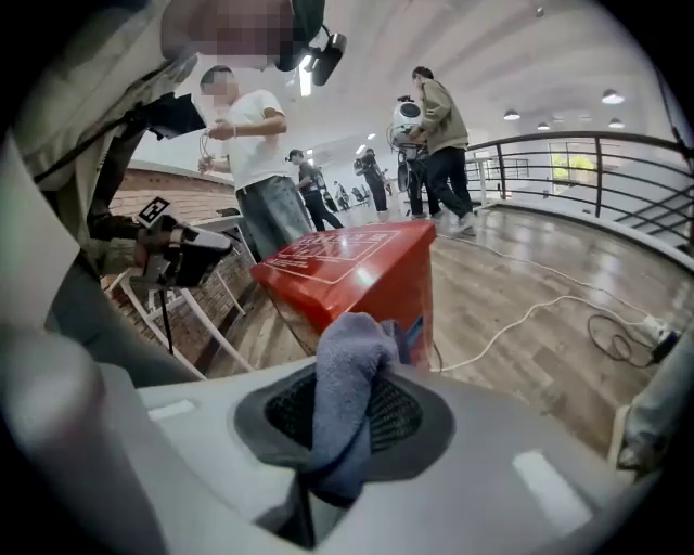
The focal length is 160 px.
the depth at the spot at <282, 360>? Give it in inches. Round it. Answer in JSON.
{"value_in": 32}
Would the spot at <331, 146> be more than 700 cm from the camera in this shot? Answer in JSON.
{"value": false}
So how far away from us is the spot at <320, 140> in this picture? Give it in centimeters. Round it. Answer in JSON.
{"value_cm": 328}
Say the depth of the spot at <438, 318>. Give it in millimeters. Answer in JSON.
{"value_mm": 727}
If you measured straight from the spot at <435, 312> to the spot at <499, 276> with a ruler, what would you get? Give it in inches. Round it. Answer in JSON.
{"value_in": 20}
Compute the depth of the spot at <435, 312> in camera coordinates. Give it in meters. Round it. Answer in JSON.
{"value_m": 0.76}
